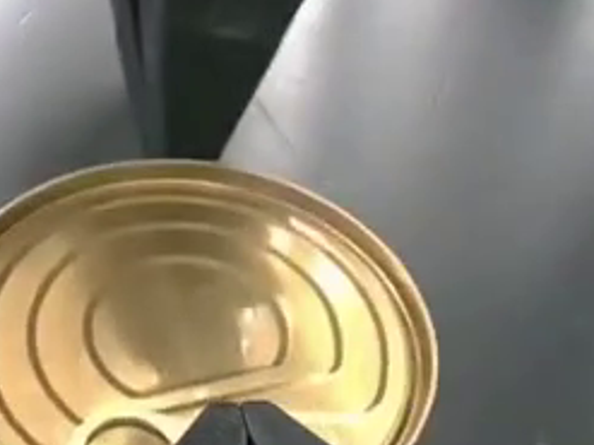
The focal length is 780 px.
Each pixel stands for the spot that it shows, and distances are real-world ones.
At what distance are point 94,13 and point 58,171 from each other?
8.9 cm

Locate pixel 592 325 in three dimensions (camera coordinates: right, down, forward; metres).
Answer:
(0.068, 0.025, 0.192)

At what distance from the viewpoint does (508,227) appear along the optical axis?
215mm

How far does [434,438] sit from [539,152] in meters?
0.114

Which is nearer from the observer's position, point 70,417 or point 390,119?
point 70,417

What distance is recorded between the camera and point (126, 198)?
5.46 inches

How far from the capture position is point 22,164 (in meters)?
0.204

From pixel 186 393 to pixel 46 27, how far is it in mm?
178

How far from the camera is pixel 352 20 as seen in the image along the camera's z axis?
11.45 inches

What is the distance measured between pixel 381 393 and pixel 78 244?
0.057m

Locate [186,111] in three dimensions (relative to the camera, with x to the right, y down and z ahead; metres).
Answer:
(-0.024, -0.023, 0.168)

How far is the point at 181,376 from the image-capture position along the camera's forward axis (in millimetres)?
125

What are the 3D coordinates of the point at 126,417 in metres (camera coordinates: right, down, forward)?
(-0.027, 0.031, 0.118)

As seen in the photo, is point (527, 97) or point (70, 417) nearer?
point (70, 417)

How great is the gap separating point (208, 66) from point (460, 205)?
0.281ft

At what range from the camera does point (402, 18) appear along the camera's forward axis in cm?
29.7

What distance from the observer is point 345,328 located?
135 mm

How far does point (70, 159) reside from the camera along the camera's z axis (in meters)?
0.209

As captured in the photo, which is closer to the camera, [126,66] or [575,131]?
[126,66]

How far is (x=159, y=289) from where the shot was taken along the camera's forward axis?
0.135 meters

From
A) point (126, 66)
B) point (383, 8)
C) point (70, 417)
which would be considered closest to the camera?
point (70, 417)

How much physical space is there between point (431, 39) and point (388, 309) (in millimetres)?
172

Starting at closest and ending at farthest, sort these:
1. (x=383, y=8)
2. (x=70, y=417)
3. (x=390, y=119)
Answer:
(x=70, y=417)
(x=390, y=119)
(x=383, y=8)
